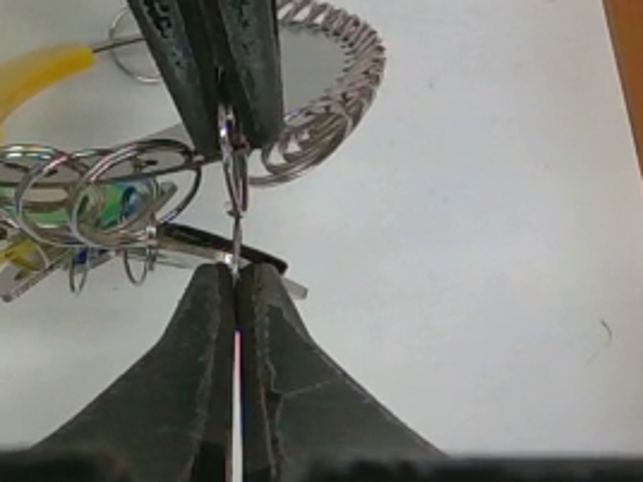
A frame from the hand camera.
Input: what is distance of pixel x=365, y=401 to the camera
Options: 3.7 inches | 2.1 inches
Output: 3.7 inches
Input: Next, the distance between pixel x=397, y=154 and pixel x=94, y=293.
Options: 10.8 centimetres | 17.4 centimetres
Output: 10.8 centimetres
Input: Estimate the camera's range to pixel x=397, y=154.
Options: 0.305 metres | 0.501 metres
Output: 0.305 metres
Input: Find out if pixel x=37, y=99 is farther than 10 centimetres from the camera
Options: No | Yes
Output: Yes
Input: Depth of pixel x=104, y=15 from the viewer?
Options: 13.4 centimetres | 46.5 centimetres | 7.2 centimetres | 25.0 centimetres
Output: 25.0 centimetres
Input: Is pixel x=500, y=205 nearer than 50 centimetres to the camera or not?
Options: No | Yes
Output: Yes
